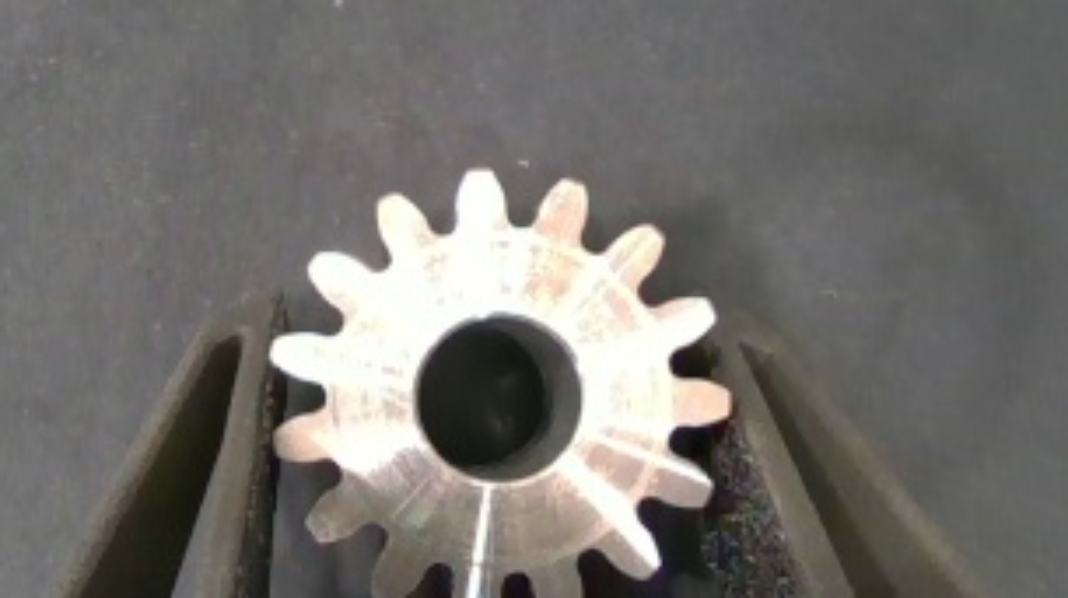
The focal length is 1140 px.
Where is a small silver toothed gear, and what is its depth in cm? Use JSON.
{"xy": [498, 319], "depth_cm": 11.1}
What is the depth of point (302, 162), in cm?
13.4
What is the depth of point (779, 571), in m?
0.089
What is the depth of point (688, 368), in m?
0.120
